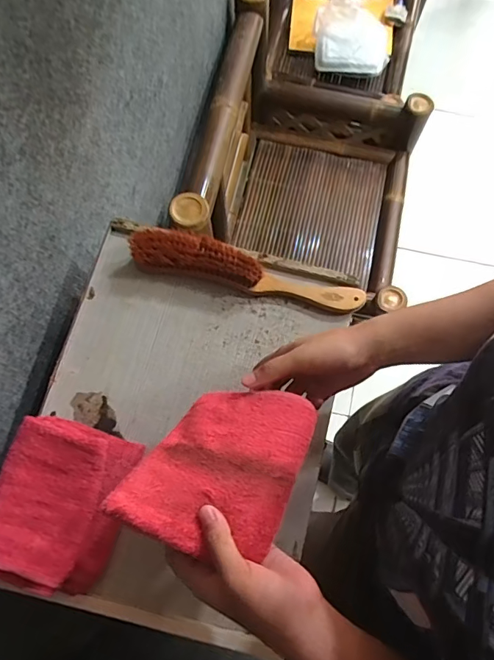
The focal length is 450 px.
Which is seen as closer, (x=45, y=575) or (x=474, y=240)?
(x=45, y=575)

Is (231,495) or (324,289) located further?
(324,289)

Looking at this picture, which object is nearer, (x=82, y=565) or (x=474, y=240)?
(x=82, y=565)

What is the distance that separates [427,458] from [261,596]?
0.153 meters

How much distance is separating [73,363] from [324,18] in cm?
111.9

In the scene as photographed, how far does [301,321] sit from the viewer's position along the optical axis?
19.91 inches

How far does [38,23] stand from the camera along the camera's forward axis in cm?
42.9

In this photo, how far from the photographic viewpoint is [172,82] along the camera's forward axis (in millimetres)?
763

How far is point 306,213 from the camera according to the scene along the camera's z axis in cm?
120.4

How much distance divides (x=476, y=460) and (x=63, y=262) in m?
0.484

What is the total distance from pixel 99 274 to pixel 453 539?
43.6cm

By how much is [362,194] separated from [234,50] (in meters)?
0.463

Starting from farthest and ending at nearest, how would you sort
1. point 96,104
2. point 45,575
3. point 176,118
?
point 176,118, point 96,104, point 45,575

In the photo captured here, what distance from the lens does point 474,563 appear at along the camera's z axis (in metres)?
0.222

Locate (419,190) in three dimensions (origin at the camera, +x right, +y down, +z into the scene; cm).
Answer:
(71.5, -57.3, 185.9)

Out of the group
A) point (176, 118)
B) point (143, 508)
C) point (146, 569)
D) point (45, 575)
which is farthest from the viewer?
point (176, 118)

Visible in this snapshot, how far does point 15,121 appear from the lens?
1.391 feet

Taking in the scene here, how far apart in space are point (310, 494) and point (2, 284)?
1.209ft

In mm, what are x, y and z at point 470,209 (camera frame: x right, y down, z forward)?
(938, -502, 1865)

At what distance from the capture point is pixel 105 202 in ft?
2.042

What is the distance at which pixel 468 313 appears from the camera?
1.269 feet

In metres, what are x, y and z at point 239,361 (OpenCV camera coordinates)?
(-0.008, 0.035, 0.492)

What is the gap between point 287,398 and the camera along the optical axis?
37.7 cm
